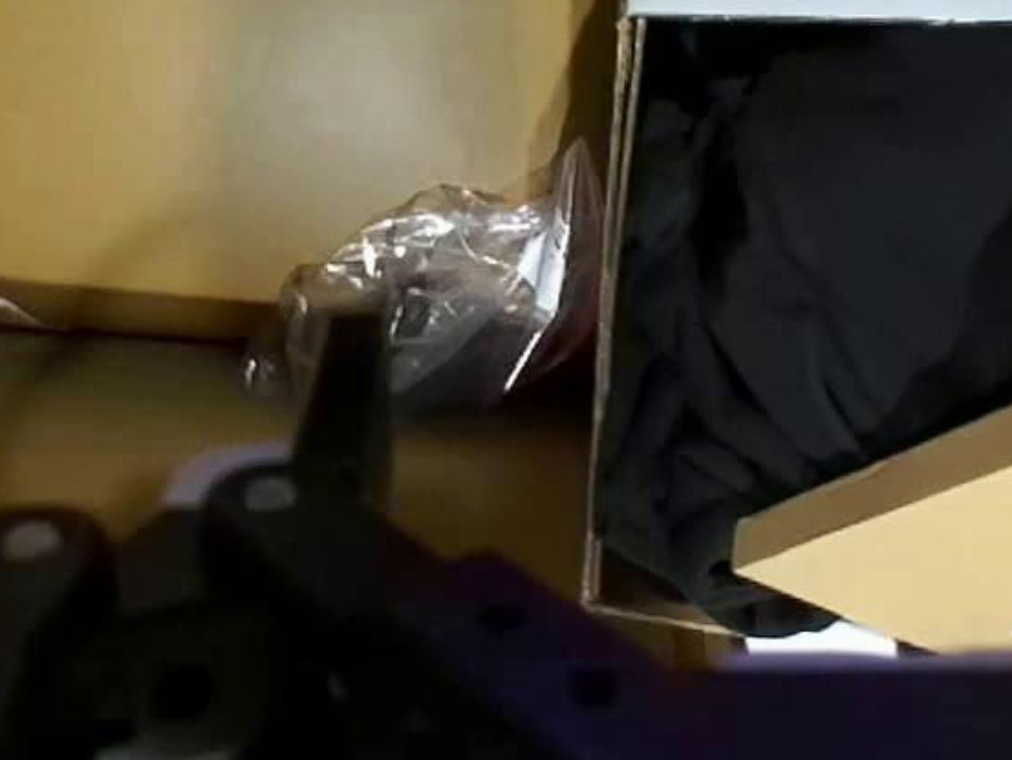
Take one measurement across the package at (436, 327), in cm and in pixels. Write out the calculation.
Real span ≈ 13.0 cm
Endpoints: (398, 207), (461, 405)
Span in the image = sqrt((461 - 398)^2 + (405 - 207)^2) = 208 px
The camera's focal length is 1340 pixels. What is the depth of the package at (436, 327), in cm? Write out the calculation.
Distance = focal length * real span / span in the image = 1340 * 13.0 / 208 = 83.8 cm
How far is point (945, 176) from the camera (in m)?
0.514
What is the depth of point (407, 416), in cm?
83.1
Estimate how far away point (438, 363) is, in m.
0.823
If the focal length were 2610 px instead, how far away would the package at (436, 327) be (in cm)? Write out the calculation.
Distance = focal length * real span / span in the image = 2610 * 13.0 / 208 = 163.1 cm
